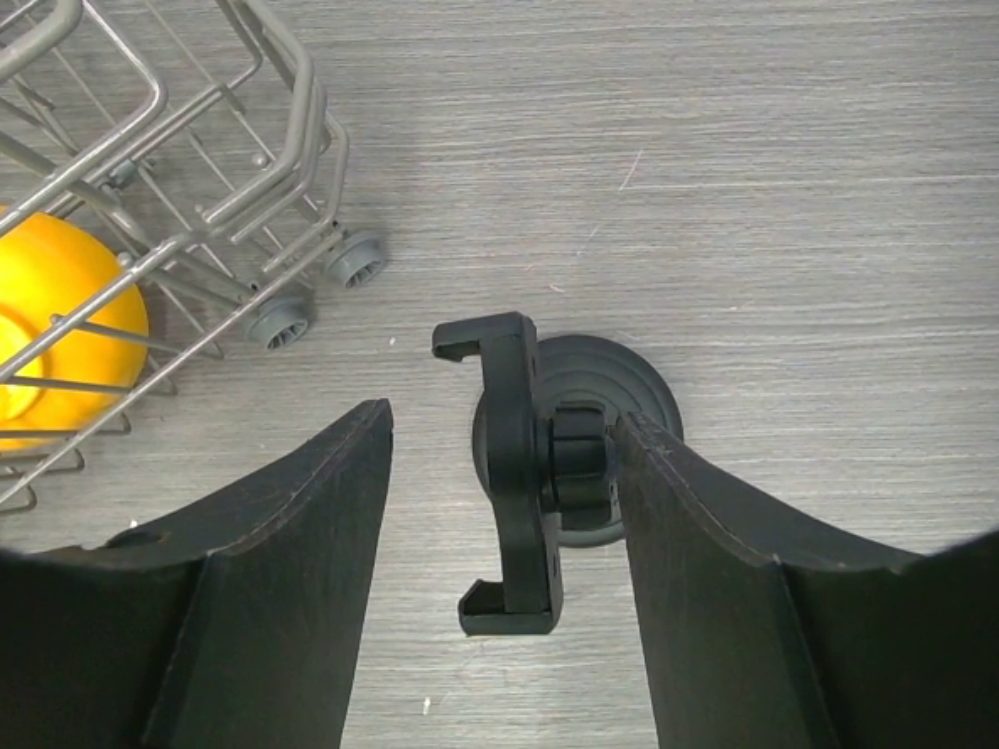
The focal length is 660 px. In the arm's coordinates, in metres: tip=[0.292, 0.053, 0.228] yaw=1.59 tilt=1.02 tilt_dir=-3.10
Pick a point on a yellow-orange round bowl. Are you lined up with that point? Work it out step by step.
Yellow-orange round bowl: pixel (46, 267)
Spot straight below the gripper: (501, 424)
Offset right in the image ≈ -0.194 m
Offset up in the image ≈ 0.067 m
Image right, in the arm's axes = (cos(yaw), sin(yaw)) = (cos(1.59), sin(1.59)) = (-0.019, 1.000)
Image up, in the arm's axes = (-sin(yaw), cos(yaw)) = (-1.000, -0.019)
Move = offset right × image right + offset up × image up = -0.194 × (-0.019, 1.000) + 0.067 × (-1.000, -0.019) = (-0.063, -0.195) m
Target = tip + move = (0.292, 0.053) + (-0.063, -0.195) = (0.229, -0.142) m
Distance to move = √((-0.063)² + (-0.195)²) = 0.205 m
Lined up (within 0.02 m)? 0.205 ≥ 0.02, so no
